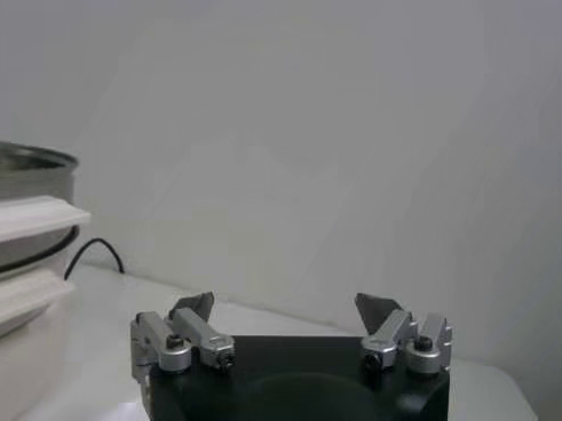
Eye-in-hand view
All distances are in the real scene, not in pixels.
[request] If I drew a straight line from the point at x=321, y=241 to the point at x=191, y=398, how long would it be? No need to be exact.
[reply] The real-world distance between the point at x=321, y=241 and the point at x=191, y=398 is approximately 445 mm.
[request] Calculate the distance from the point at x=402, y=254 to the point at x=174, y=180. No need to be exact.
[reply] The distance of the point at x=402, y=254 from the point at x=174, y=180 is about 367 mm.
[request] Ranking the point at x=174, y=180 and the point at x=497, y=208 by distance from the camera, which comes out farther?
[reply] Between the point at x=174, y=180 and the point at x=497, y=208, the object deeper in the scene is the point at x=174, y=180.
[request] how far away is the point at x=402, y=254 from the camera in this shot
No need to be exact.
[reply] Seen from the camera, the point at x=402, y=254 lies at a depth of 537 mm.
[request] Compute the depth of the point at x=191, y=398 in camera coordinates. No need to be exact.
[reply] Relative to the camera, the point at x=191, y=398 sits at a depth of 124 mm.
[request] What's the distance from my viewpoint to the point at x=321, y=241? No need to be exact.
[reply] The estimated depth of the point at x=321, y=241 from the camera is 560 mm.
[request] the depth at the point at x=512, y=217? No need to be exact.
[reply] The camera is separated from the point at x=512, y=217 by 497 mm.
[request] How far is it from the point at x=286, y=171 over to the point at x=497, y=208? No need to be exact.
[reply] The straight-line distance between the point at x=286, y=171 and the point at x=497, y=208 is 287 mm.
